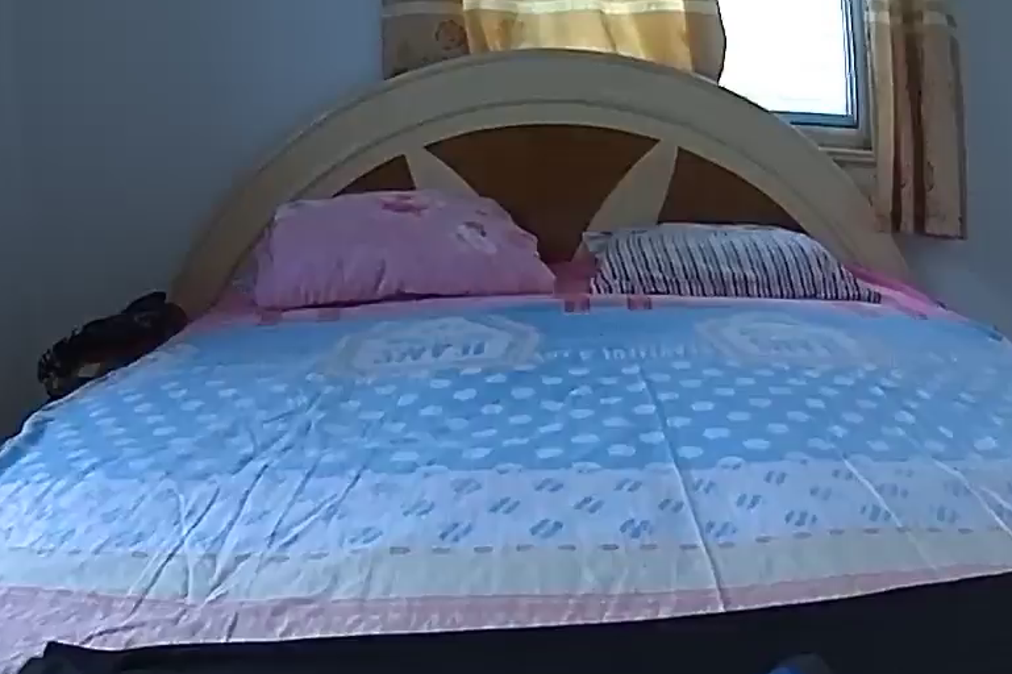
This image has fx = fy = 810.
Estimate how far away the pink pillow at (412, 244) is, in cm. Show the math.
Real size ≈ 57.5 cm
Endpoints: (257, 254), (533, 238)
Apparent size = √((533 - 257)² + (254 - 238)²) = 276 px
Depth = focal length · real size / apparent size = 810 · 57.5 / 276 = 168.8 cm
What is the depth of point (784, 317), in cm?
137.5
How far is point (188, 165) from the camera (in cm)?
201.0
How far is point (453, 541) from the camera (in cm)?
64.1
